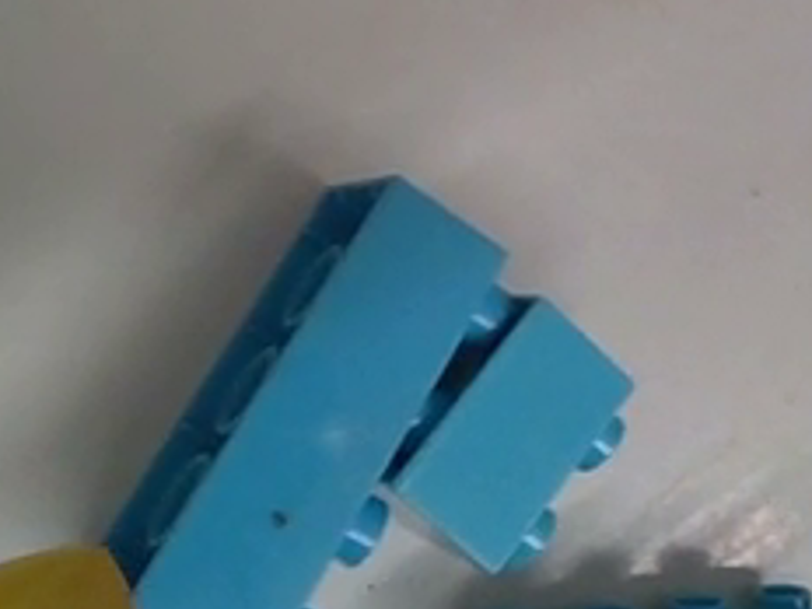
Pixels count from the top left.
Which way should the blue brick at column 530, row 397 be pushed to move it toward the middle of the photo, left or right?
left
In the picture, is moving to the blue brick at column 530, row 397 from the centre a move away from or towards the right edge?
towards
